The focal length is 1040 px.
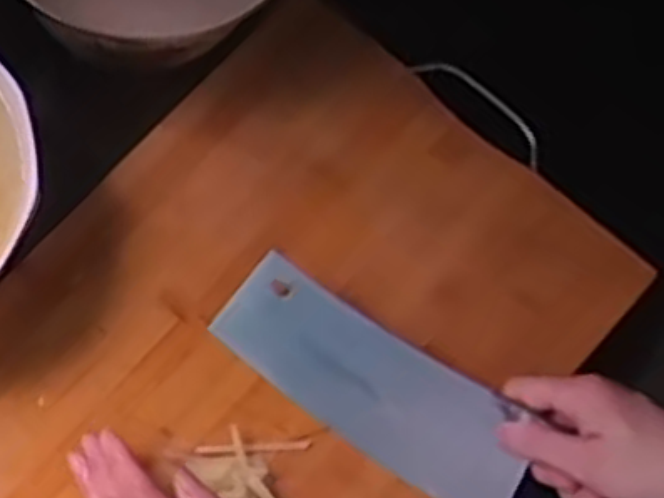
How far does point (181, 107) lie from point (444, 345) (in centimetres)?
22.4

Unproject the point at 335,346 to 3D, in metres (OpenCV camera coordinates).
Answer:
(0.001, 0.057, 0.621)

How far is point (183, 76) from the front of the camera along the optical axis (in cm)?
66.9

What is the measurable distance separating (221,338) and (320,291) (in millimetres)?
65

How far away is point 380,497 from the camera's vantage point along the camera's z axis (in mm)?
627

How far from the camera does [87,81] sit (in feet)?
2.246

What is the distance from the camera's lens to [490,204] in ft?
2.235

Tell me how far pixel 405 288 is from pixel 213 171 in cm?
14.1

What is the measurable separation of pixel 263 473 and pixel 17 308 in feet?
0.586

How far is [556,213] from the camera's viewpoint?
69.5cm

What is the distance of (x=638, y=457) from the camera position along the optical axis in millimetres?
577

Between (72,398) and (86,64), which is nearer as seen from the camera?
(72,398)

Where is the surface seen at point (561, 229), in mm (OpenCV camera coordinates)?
(135, -10, 694)

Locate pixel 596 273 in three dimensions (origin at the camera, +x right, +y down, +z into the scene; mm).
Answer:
(156, 17, 698)

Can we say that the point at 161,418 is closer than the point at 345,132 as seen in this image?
Yes

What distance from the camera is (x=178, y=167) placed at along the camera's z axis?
658 mm

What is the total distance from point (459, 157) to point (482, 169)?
0.016 meters

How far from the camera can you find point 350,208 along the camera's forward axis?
0.673 metres

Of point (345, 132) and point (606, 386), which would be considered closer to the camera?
point (606, 386)

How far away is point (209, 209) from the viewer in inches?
25.71

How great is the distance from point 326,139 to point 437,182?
0.238 feet
